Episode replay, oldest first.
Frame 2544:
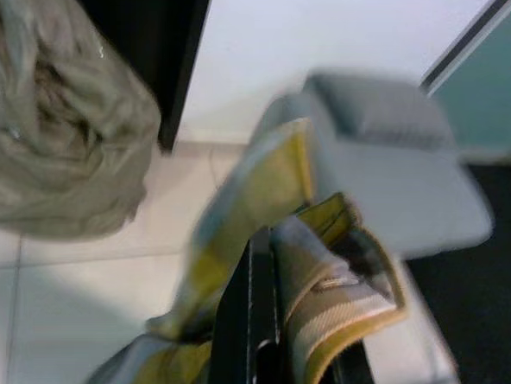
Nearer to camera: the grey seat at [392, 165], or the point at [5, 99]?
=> the point at [5, 99]
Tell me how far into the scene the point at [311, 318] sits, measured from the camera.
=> 2.6 inches
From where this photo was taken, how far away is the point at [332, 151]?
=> 35.4 inches
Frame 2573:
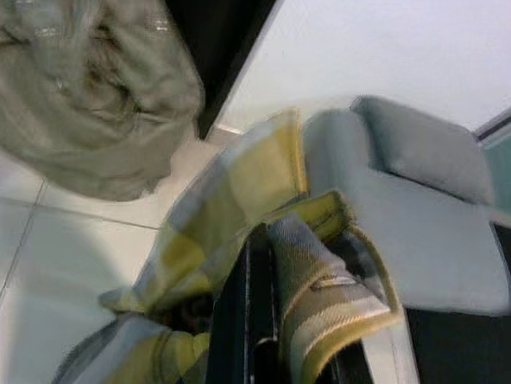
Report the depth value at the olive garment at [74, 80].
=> 25.0 inches
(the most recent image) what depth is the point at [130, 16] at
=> 26.7 inches
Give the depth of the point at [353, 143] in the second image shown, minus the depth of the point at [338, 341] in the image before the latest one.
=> 34.8 inches
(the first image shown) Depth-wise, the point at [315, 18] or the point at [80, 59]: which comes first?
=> the point at [80, 59]
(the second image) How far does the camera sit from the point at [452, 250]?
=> 35.8 inches
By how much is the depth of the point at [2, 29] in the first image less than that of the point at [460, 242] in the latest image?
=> 13.6 inches
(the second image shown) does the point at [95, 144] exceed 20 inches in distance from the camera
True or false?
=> true
